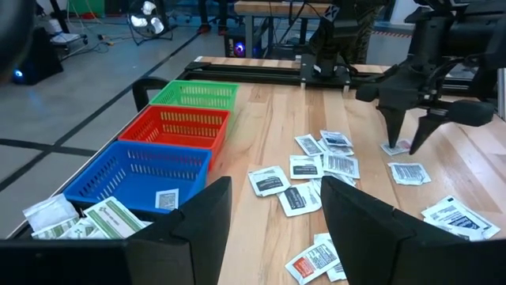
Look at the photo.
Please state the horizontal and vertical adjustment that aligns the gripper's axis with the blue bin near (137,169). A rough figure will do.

Aligning the claw with the blue bin near (137,169) in the end effector's frame takes 19 cm left and 12 cm down.

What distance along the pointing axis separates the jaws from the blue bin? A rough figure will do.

In the gripper's forward direction, the gap from the tips to the blue bin measures 26 cm.

